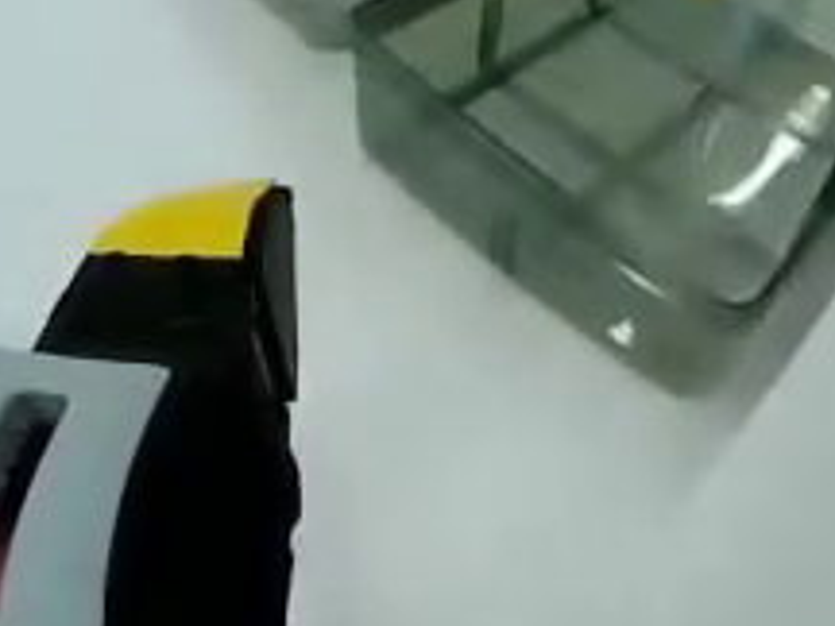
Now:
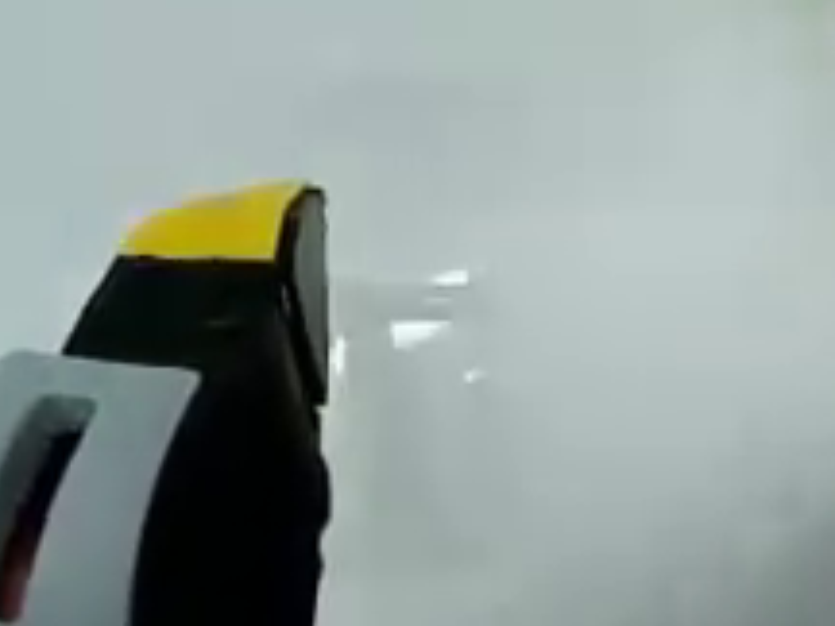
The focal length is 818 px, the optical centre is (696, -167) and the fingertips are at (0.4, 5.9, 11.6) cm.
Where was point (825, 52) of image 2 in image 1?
[404, 291]
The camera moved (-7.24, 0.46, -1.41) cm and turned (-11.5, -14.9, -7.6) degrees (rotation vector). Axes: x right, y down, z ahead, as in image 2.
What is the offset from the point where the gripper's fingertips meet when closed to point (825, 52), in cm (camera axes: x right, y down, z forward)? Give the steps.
Match in image 1: (404, 291)
Lens distortion: too large to triangulate
Depth by eye ≈ 21.7 cm
Right of the camera ≈ 3.5 cm
Down from the camera ≈ 6.0 cm
Offset = (right, down, depth) - fingertips = (3.5, 6.0, 21.7) - (0.4, 5.9, 11.6) = (3.1, 0.1, 10.1) cm
Would the fingertips close on that exact spot? no
